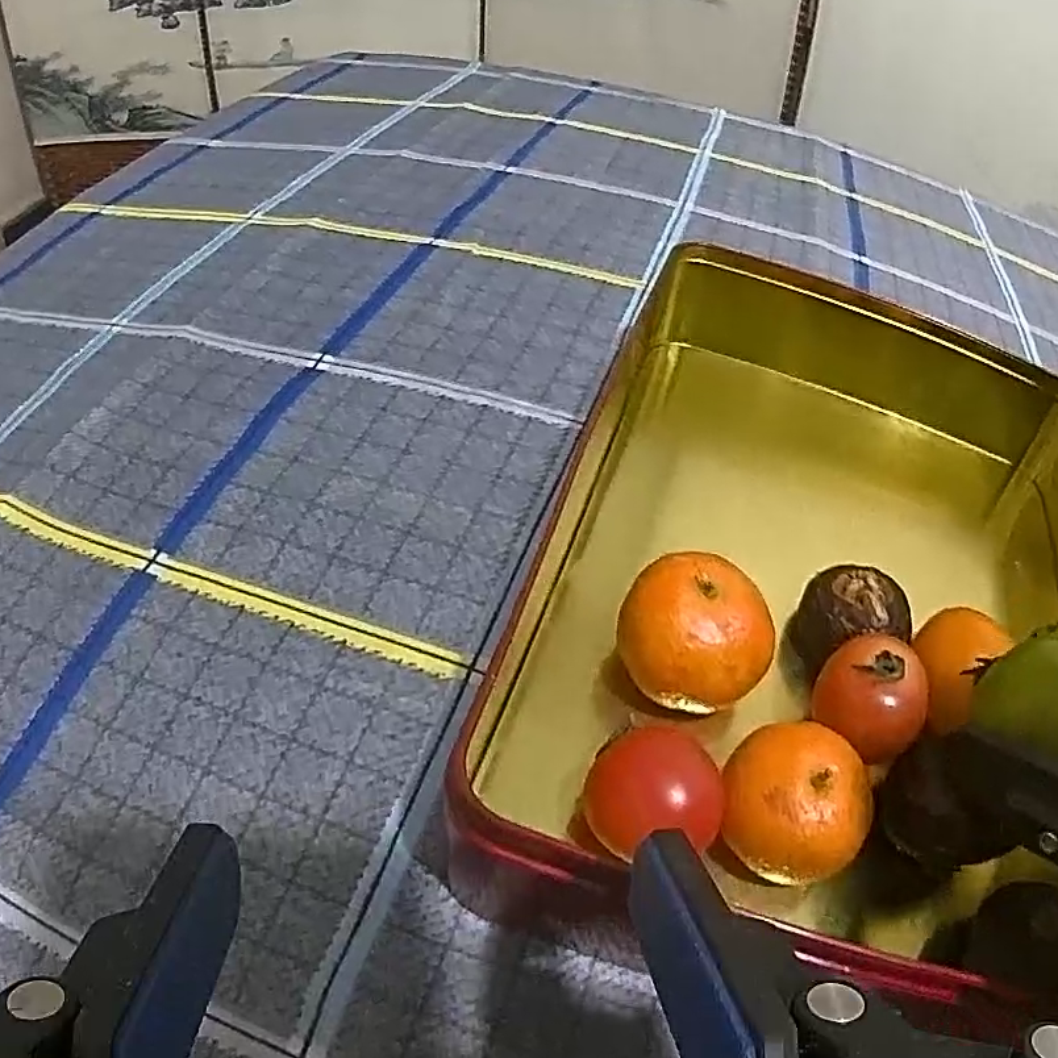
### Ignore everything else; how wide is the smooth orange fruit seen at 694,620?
Approx. 0.039 metres.

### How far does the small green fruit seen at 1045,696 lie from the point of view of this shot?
Approx. 0.143 metres.

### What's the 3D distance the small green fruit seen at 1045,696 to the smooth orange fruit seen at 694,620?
Approx. 0.088 metres.

